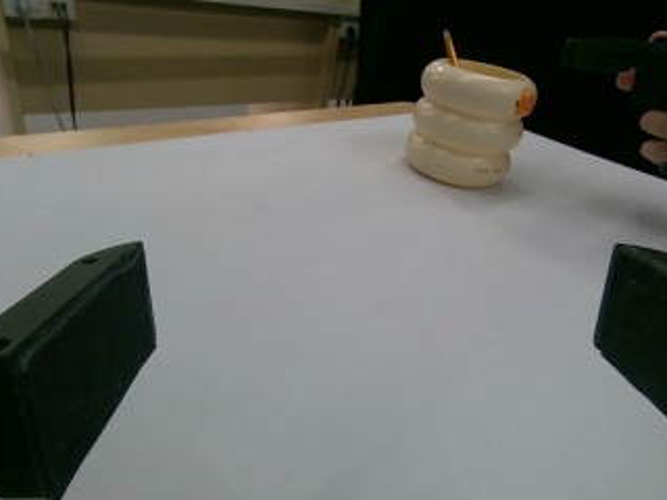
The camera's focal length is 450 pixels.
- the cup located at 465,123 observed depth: 39.3 centimetres
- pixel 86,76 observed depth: 137.4 centimetres
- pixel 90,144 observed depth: 41.4 centimetres
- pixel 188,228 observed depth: 28.9 centimetres
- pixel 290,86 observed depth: 188.9 centimetres
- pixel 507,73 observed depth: 43.0 centimetres
